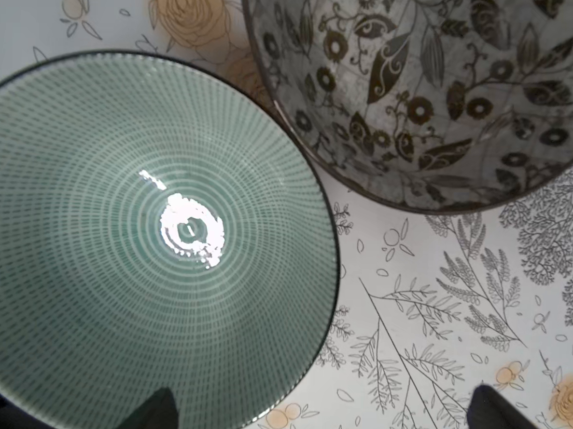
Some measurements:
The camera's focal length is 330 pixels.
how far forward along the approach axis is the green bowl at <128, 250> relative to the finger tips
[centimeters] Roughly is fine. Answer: 5 cm
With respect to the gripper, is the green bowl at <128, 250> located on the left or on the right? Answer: left
